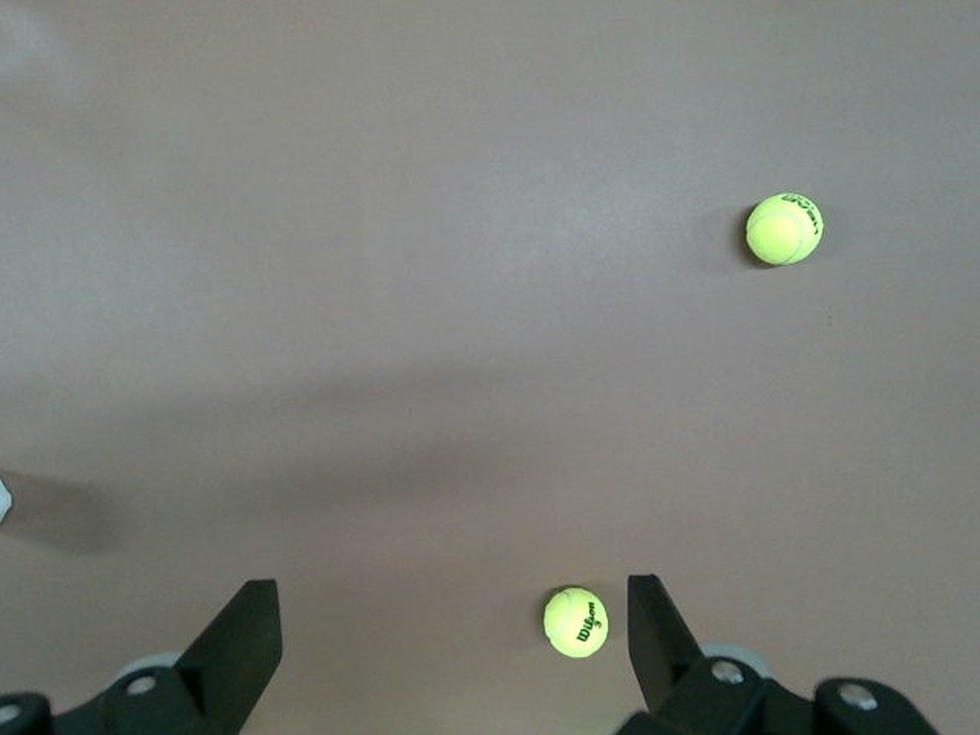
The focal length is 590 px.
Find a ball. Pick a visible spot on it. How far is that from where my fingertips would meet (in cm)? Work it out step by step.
Where the fingertips would meet: pixel (454, 585), depth ~ 16.4 cm
Ball: pixel (784, 228), depth ~ 54.1 cm
Ahead = object depth - fingertip depth = 54.1 - 16.4 = 37.7 cm
Right of the fingertips ~ 27.8 cm
Down from the fingertips ~ -18.9 cm
Total distance = sqrt(ahead**2 + right**2 + down**2) = sqrt(37.7**2 + 27.8**2 + (-18.9)**2) = 50.5 cm
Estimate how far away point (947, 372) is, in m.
0.613
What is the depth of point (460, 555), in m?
0.659
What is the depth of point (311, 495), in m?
0.653
